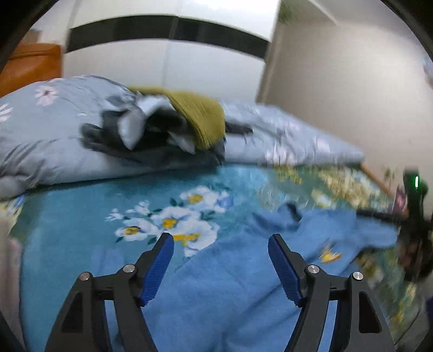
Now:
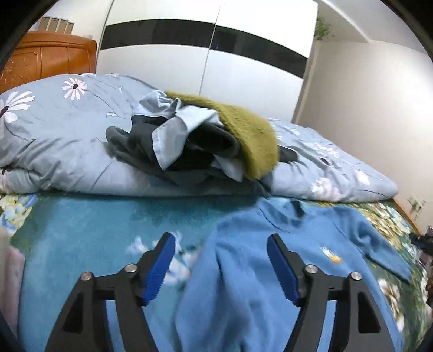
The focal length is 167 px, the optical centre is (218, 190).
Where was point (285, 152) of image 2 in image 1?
[239, 126]
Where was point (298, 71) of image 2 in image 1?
[260, 53]
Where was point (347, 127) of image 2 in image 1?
[314, 103]
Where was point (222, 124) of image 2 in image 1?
[174, 108]
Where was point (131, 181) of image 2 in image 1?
[105, 165]
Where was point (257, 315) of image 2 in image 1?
[216, 259]
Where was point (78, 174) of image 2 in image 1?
[60, 167]
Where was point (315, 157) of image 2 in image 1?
[270, 130]
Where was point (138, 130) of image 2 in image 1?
[106, 123]
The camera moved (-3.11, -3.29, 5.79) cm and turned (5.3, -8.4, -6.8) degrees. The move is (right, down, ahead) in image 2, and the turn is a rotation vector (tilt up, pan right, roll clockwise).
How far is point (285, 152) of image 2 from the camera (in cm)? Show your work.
Same point in image 1: (239, 126)
Lens distortion: too large to triangulate
Depth by eye ≈ 45.1 cm
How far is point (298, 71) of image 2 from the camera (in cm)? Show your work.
Same point in image 1: (260, 53)
Lens distortion: too large to triangulate
Depth by eye ≈ 129.6 cm
